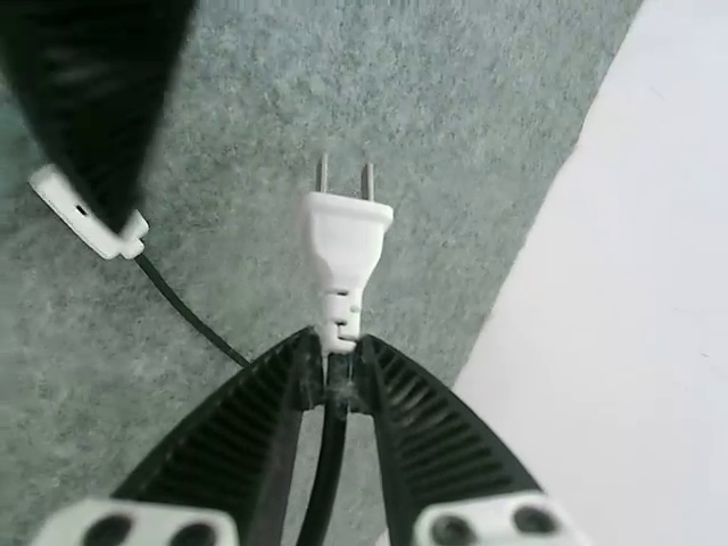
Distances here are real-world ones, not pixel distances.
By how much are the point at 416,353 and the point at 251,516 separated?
0.39m

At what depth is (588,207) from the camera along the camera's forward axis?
1.563ft

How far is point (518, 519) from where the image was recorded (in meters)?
0.07

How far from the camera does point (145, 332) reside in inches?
11.79

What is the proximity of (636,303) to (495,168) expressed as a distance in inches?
6.36

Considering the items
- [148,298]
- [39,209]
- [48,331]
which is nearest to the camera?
[39,209]

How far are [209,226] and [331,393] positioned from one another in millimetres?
209

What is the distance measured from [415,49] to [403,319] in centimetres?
20.9

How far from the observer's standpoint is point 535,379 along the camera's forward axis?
18.22 inches

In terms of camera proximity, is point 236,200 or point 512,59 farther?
point 512,59

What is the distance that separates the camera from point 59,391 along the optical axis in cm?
28.1

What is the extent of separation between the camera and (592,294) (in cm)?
45.2

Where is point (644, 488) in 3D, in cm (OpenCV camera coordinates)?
(20.1, 16.1, 38.6)

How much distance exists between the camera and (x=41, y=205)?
247 mm

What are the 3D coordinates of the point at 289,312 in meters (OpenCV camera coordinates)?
(-0.060, 0.027, 0.358)

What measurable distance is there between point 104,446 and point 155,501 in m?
0.27

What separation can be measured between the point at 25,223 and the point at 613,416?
16.48 inches

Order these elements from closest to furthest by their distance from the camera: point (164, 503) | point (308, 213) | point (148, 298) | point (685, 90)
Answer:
point (164, 503)
point (308, 213)
point (148, 298)
point (685, 90)

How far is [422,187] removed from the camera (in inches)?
15.62

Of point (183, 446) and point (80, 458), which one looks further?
point (80, 458)

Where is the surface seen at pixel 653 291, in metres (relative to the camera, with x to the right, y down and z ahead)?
(0.227, 0.015, 0.421)

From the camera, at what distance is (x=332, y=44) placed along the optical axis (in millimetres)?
311

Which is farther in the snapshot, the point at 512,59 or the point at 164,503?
the point at 512,59
